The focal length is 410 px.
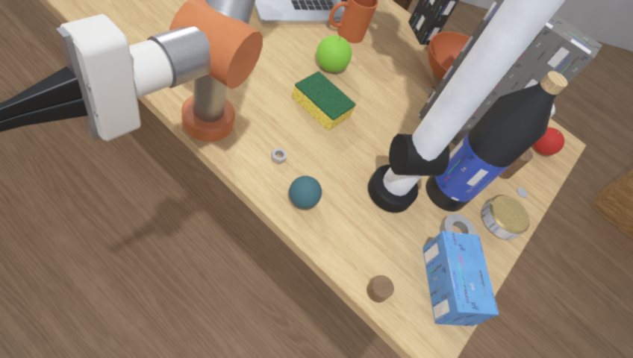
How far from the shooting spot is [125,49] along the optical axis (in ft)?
1.190

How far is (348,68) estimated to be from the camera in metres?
0.957

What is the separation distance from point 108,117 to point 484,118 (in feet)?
1.761

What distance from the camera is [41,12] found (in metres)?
2.006

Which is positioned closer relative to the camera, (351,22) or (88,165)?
(351,22)

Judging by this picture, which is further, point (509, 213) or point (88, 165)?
point (88, 165)

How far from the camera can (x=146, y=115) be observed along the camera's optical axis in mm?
1836

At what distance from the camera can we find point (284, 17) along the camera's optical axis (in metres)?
0.979

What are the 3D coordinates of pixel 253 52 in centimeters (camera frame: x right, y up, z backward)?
(-7.2, 14.5, -47.4)

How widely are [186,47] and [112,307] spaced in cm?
124.8

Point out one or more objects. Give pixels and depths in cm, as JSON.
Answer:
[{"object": "cylinder", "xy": [380, 289], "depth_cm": 64.8}, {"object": "can", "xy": [505, 217], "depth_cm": 78.3}, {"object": "sponge", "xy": [323, 100], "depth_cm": 82.5}, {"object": "mug", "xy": [354, 19], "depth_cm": 95.7}]

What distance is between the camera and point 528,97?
1.960 feet

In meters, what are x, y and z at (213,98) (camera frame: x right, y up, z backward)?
(-0.169, 0.134, -0.682)

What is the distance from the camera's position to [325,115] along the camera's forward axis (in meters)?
0.816

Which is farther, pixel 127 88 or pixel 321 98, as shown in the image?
pixel 321 98

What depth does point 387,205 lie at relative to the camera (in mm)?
746

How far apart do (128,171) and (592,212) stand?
2.308m

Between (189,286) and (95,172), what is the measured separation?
60.1 cm
